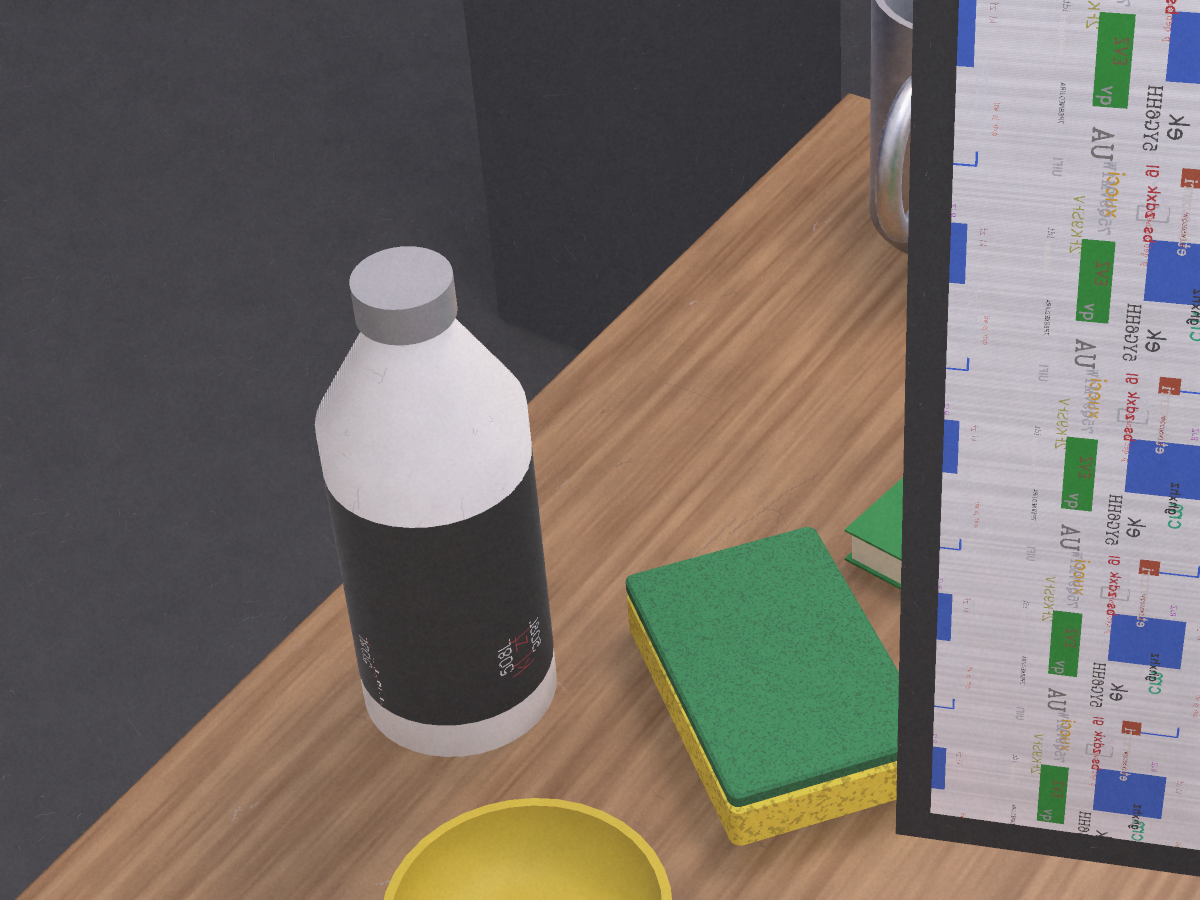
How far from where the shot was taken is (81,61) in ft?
8.820

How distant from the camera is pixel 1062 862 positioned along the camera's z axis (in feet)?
2.507

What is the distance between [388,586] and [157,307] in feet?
5.369

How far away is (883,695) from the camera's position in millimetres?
786

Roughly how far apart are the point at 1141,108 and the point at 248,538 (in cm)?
166.5

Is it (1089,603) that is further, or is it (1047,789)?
(1047,789)

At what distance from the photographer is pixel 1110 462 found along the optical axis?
1.832 ft

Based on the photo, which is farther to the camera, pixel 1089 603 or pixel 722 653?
pixel 722 653

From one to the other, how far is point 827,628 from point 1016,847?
0.168 meters

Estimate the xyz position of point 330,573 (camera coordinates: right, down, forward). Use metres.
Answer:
(-0.222, 0.102, 2.068)

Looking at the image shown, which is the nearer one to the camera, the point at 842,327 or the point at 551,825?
the point at 551,825

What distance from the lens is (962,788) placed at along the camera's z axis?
0.641m

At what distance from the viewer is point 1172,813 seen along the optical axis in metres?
0.629

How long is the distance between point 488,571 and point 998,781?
0.192 m

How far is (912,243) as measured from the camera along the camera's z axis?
0.532 m

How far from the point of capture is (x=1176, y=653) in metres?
0.592

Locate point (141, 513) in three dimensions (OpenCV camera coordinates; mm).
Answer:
(-390, 54, 2138)

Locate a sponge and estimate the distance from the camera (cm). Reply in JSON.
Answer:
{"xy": [771, 682], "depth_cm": 79.4}
